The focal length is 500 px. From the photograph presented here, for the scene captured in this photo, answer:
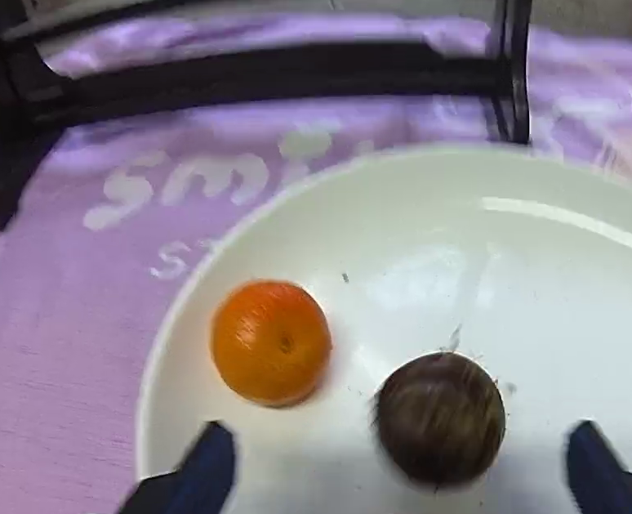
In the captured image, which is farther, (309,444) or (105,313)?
(105,313)

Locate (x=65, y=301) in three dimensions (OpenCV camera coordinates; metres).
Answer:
(-0.132, 0.020, 0.238)

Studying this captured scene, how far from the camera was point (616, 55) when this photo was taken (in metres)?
0.34

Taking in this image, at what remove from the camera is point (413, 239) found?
0.23 metres

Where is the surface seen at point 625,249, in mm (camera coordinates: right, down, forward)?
(142, -6, 201)

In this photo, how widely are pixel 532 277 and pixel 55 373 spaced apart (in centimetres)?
22.3

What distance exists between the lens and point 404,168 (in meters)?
0.23

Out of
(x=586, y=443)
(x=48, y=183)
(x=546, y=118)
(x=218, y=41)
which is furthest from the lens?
(x=218, y=41)

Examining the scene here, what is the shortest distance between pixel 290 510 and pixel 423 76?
239mm

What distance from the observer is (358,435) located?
0.17 meters

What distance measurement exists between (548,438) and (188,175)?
0.24 m

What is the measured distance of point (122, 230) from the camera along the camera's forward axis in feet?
0.88

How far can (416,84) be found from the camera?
0.28 metres

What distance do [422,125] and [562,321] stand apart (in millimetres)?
156

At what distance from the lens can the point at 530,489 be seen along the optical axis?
5.74 inches

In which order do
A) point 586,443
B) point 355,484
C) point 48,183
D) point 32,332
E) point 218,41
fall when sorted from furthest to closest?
point 218,41 → point 48,183 → point 32,332 → point 355,484 → point 586,443

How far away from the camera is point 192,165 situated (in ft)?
0.98

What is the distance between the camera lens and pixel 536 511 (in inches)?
5.52

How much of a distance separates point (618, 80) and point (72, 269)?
39.2 centimetres

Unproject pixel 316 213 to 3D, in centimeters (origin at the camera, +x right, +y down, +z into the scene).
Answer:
(0.0, -1.9, 22.2)

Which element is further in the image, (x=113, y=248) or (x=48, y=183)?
(x=48, y=183)

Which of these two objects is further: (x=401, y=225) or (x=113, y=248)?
(x=113, y=248)

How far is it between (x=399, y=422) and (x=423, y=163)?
13.1cm
